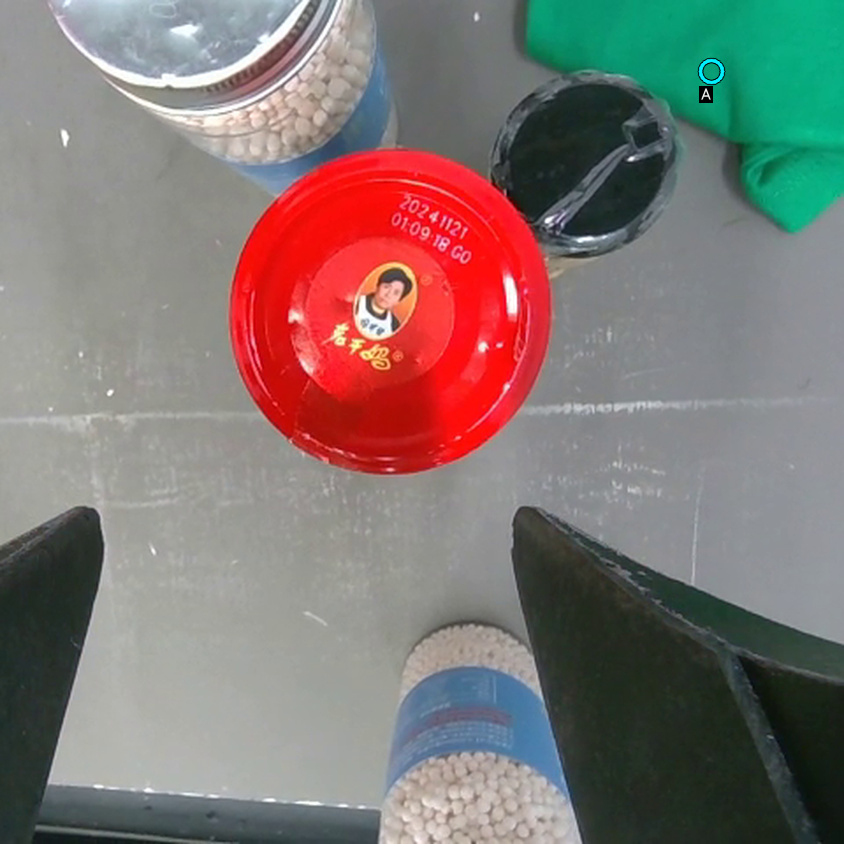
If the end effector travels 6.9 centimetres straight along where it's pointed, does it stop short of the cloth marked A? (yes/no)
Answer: Yes.
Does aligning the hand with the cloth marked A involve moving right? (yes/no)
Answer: Yes.
